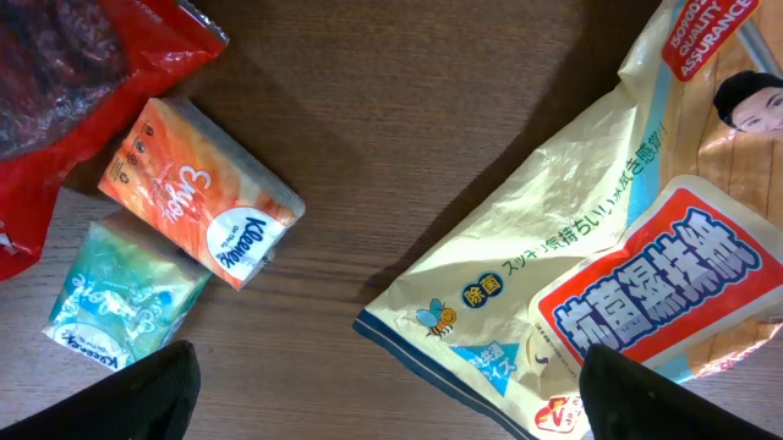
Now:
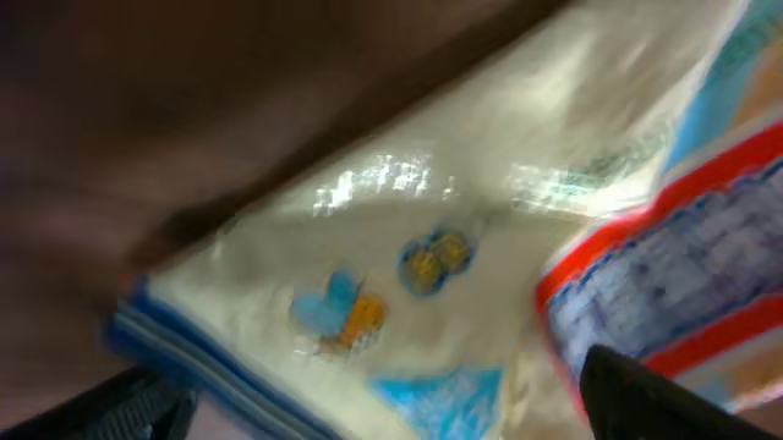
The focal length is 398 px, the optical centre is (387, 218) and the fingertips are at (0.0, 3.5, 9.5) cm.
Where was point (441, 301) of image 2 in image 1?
[483, 310]
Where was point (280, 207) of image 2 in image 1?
[411, 270]
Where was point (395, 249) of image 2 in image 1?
[461, 286]
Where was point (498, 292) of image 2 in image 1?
[515, 304]
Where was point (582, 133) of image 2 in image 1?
[551, 213]
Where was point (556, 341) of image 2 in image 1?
[559, 332]
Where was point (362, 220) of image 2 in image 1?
[445, 273]
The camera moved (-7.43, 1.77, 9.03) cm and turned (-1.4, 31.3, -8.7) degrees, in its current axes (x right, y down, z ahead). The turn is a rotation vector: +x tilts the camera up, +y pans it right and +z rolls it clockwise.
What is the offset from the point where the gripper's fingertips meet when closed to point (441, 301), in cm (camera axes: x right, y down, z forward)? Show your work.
Same point in image 1: (483, 310)
Lens distortion: small
With the camera's turn undone = (483, 310) rotated by (1.4, -31.3, 8.7) degrees = (245, 299)
Parallax in x = 245 - 441 = -196 px
Pixels from centre = 245 - 387 = -142 px
Depth = (focal length * move right - pixels from centre * move ahead) / parallax = (398 * (-7.43) - (-142) * 9.03) / (-196) = (-2957.14 - (-1282.26)) / (-196) = -1674.88 / (-196) = 8.5 cm
Right of the camera = (x - centre x) * depth / focal length = (441 - 387) * 8.5 / 398 = 1.2 cm
Down from the camera = (y - centre y) * depth / focal length = (301 - 218) * 8.5 / 398 = 1.8 cm
Offset = (right, down, depth) - fingertips = (1.2, 1.8, 8.5) - (0.0, 3.5, 9.5) = (1.2, -1.7, -1.0) cm
Between the fingers? no
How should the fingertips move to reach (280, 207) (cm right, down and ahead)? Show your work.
Same point in image 1: (411, 270)
Lens distortion: small
With the camera's turn undone = (411, 270) rotated by (1.4, -31.3, 8.7) degrees = (169, 251)
Parallax in x = 169 - 280 = -111 px
Pixels from centre = 169 - 387 = -218 px
Depth = (focal length * move right - pixels from centre * move ahead) / parallax = (398 * (-7.43) - (-218) * 9.03) / (-111) = (-2957.14 - (-1968.54)) / (-111) = -988.6 / (-111) = 8.9 cm
Right of the camera = (x - centre x) * depth / focal length = (280 - 387) * 8.9 / 398 = -2.4 cm
Down from the camera = (y - centre y) * depth / focal length = (207 - 218) * 8.9 / 398 = -0.2 cm
Offset = (right, down, depth) - fingertips = (-2.4, -0.2, 8.9) - (0.0, 3.5, 9.5) = (-2.4, -3.7, -0.6) cm
Between the fingers? no
